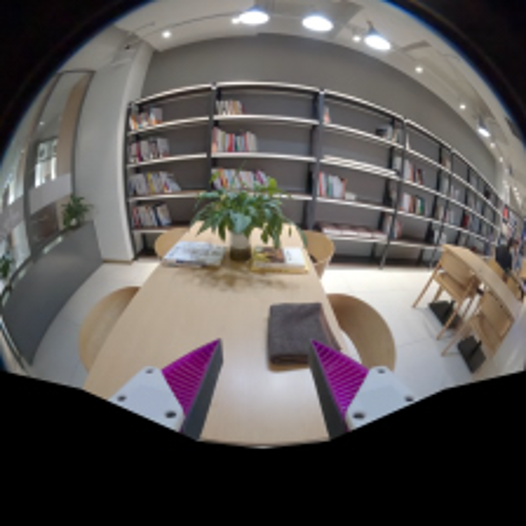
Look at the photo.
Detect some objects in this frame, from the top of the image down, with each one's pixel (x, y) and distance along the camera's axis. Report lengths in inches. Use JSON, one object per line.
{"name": "green potted plant", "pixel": [240, 210], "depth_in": 28.2}
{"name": "wooden chair", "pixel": [170, 238], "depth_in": 46.5}
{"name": "wooden chair", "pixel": [320, 245], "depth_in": 50.7}
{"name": "book", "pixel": [198, 254], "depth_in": 33.7}
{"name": "book", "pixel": [287, 259], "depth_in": 33.1}
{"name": "wooden table", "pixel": [177, 311], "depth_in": 23.0}
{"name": "dark gray folded towel", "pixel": [294, 327], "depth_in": 19.9}
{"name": "wooden chair", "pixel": [372, 336], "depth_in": 23.9}

